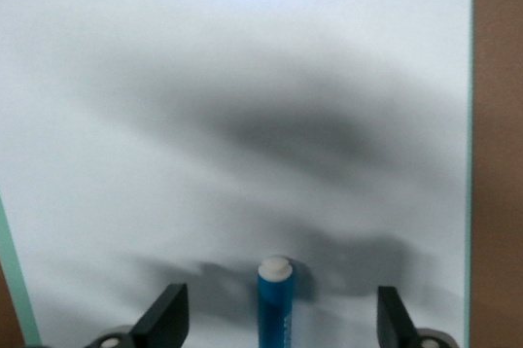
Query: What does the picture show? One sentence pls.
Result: A gripper's two black fingers on either side of a blue, marker-like cylinder with a whitish end, over a shadowed white surface with teal edges.
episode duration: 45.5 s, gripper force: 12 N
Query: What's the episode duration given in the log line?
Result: 45.5 s
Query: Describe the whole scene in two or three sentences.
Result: A blue cylindrical object with a whitish end, probably a marker, sits at the bottom of the view between two black gripper fingers. Behind it is a white surface with green-teal edges and soft dark shadows across it. Brown surface shows at the right side and the lower left corner.
